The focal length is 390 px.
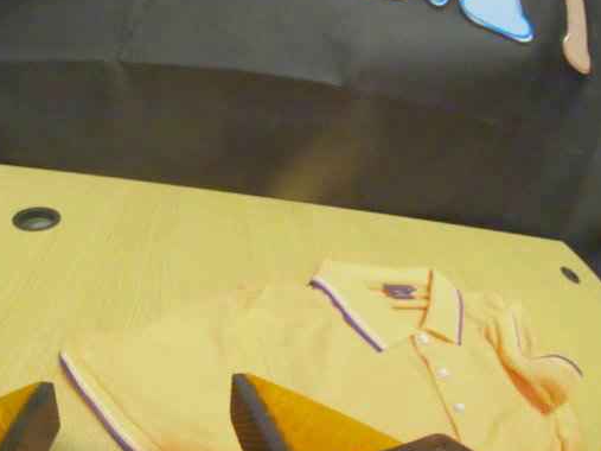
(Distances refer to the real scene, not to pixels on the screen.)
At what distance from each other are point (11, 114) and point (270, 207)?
435 millimetres

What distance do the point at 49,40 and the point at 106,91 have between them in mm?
130

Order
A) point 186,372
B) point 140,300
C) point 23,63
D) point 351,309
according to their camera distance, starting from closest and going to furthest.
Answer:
1. point 186,372
2. point 140,300
3. point 351,309
4. point 23,63

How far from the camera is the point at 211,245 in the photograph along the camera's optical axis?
402 mm

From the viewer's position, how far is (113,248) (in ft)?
1.138

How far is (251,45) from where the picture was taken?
467 millimetres

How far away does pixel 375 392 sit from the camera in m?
0.264

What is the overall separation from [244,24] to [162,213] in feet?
1.028

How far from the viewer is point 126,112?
47.4cm

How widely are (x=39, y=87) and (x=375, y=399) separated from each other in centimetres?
60.2

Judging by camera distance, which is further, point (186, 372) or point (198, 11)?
point (198, 11)

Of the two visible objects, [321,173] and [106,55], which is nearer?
[106,55]

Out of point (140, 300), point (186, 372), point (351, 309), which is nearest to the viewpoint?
point (186, 372)

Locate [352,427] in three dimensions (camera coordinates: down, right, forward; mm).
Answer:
(73, 24, 109)

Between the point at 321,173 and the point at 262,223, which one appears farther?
the point at 321,173

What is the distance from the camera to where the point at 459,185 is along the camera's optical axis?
638mm

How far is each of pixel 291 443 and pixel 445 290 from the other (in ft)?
1.135

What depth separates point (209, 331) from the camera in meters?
0.281

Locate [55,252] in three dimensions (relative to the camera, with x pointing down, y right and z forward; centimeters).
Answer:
(3.2, -23.5, 31.0)

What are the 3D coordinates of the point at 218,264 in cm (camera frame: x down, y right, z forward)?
(4.4, -8.2, 37.6)

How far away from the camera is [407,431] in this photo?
0.236 meters

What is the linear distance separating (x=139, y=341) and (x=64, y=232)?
0.191 meters

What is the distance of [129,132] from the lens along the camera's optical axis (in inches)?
19.32
